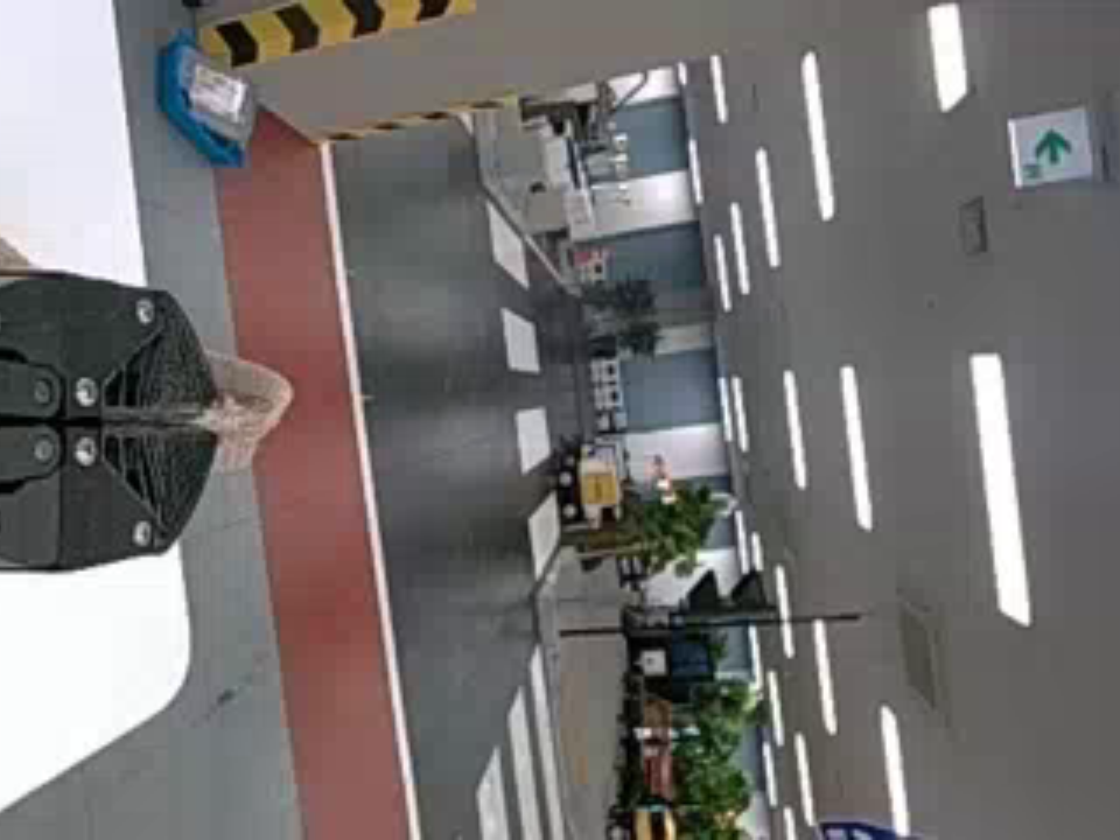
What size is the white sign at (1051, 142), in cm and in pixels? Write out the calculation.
Actual span ≈ 21.8 cm
Edge pixels: (1047, 113), (1056, 179)
Span in pixels = √((1056 - 1047)² + (179 - 113)²) = 67 px
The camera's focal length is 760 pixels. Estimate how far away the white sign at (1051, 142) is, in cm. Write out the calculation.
Depth = focal length × actual span / span in pixels = 760 × 21.8 / 67 = 247.3 cm
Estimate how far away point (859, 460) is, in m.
5.762
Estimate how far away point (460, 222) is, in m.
5.485
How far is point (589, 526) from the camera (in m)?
8.665
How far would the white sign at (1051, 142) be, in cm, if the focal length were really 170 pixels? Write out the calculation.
Depth = focal length × actual span / span in pixels = 170 × 21.8 / 67 = 55.3 cm
